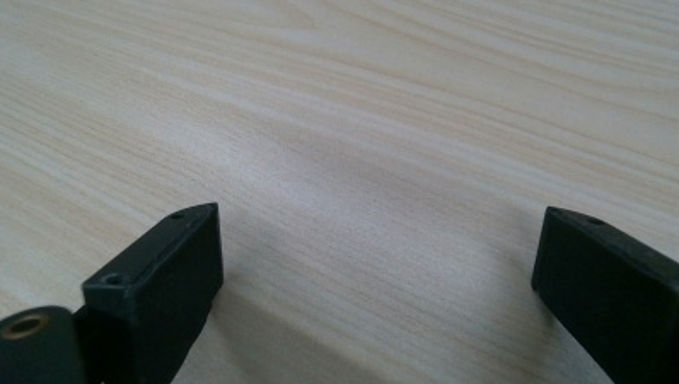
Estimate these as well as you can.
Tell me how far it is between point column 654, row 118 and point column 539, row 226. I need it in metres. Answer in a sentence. The direct distance between point column 654, row 118 and point column 539, row 226 works out to 0.06 metres.
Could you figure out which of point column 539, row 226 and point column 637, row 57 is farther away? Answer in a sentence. In terms of distance to the camera, between point column 539, row 226 and point column 637, row 57 the larger belongs to point column 637, row 57.
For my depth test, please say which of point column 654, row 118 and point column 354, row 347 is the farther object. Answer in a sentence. Between point column 354, row 347 and point column 654, row 118, the one that lies farther from the camera is point column 654, row 118.
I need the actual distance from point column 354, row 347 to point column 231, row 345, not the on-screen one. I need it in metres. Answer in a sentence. Point column 354, row 347 and point column 231, row 345 are 0.03 metres apart.
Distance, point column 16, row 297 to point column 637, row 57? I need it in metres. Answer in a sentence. Between point column 16, row 297 and point column 637, row 57, the distance is 0.22 metres.
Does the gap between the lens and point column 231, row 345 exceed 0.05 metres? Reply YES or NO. YES
